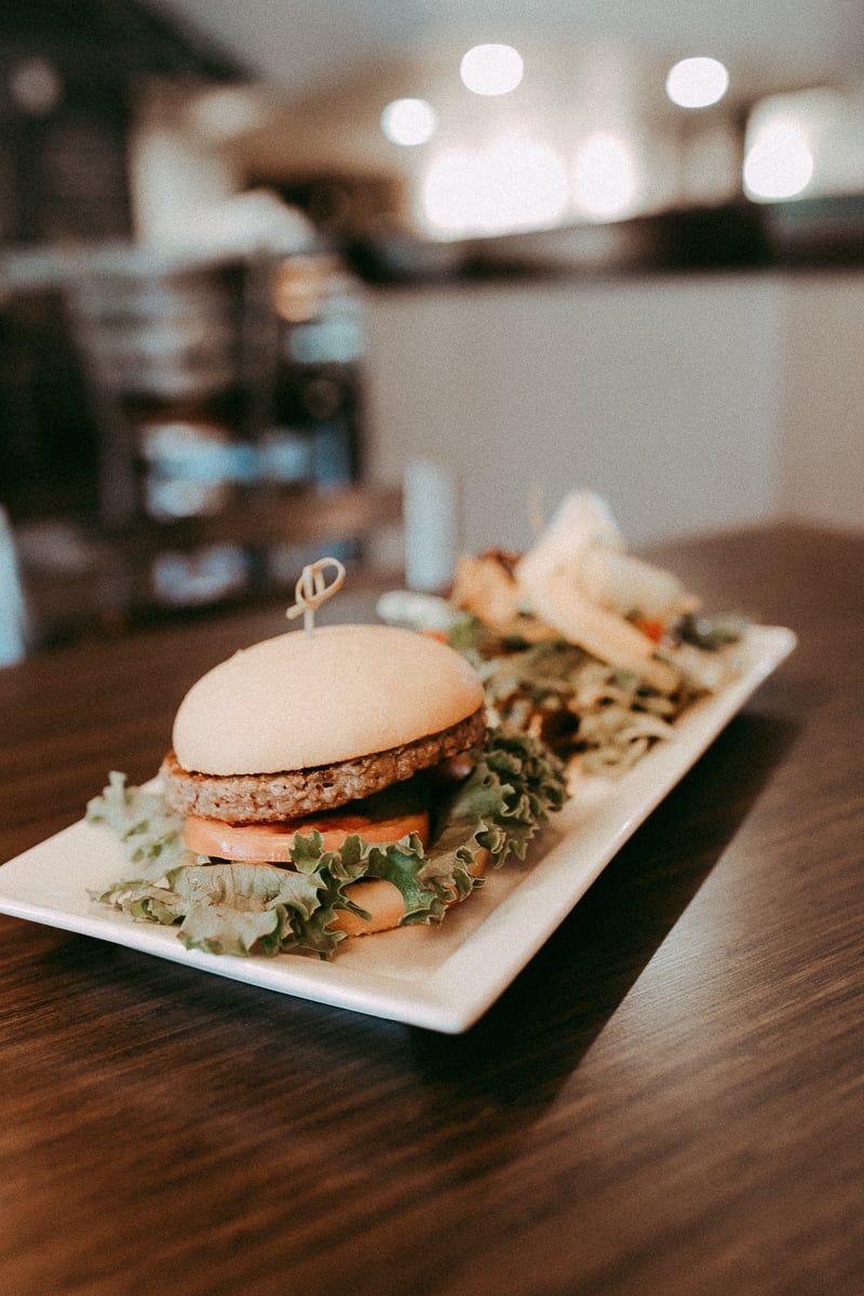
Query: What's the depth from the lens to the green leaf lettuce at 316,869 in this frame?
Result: ~520 mm
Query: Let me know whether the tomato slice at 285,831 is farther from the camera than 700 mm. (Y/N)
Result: N
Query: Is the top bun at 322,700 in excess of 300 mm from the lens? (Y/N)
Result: Y
